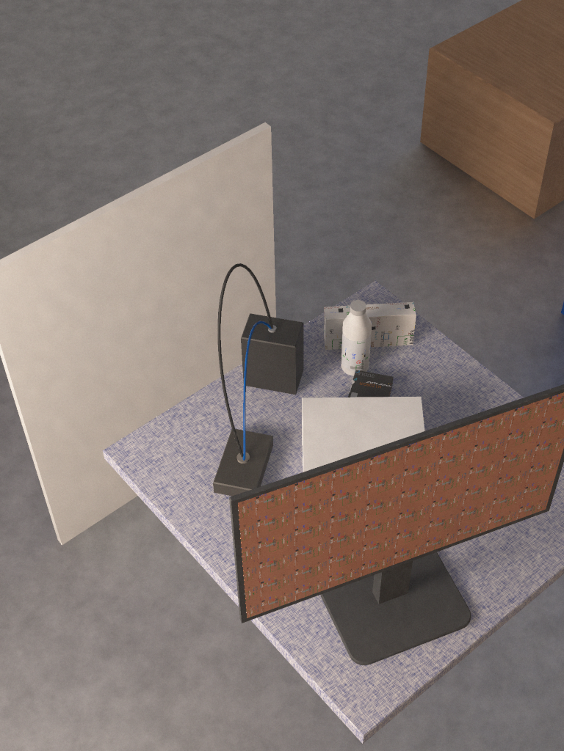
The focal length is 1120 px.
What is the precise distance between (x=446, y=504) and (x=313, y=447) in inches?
14.48

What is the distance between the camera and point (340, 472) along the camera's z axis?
5.018 feet

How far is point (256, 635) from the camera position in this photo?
2715 mm

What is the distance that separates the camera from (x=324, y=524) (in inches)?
63.50

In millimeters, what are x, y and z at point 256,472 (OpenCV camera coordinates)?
(-46, 177, 2042)

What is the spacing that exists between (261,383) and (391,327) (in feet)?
0.93

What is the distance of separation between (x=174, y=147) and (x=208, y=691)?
203.6 centimetres

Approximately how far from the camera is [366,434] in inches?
80.00

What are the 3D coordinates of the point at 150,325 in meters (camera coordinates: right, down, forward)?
(-0.302, -0.114, 2.588)

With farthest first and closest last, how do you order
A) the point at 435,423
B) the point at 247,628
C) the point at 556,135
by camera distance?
the point at 556,135, the point at 247,628, the point at 435,423

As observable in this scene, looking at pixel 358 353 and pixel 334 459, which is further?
pixel 358 353

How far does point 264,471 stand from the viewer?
207.1cm

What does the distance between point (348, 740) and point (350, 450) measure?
0.88 m

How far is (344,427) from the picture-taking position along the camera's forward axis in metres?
2.04

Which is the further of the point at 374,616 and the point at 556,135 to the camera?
the point at 556,135

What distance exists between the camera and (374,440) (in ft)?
6.64

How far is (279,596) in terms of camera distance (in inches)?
67.64
